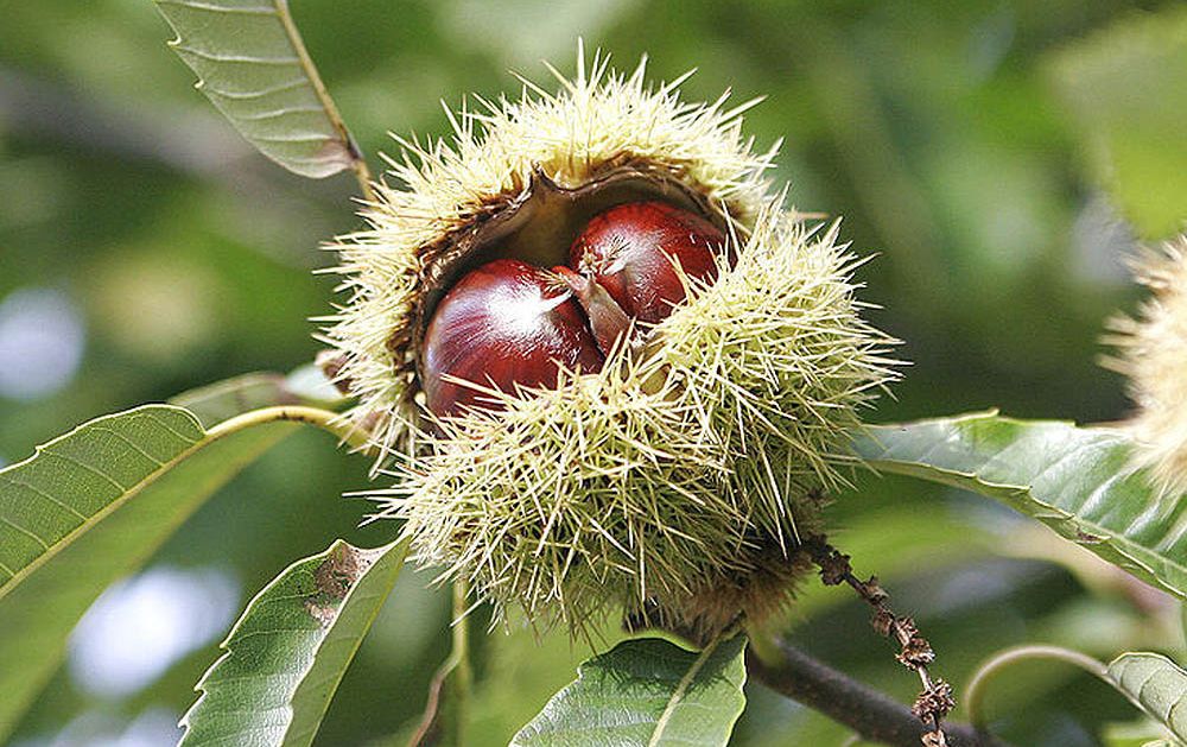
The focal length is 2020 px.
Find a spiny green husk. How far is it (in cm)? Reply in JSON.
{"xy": [633, 429], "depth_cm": 25.7}
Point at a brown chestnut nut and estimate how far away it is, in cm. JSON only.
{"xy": [502, 335], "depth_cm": 27.1}
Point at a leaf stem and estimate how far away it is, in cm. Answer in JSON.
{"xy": [298, 417], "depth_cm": 30.0}
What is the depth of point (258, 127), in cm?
30.8
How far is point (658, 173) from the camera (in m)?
0.287
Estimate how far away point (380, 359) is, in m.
0.285
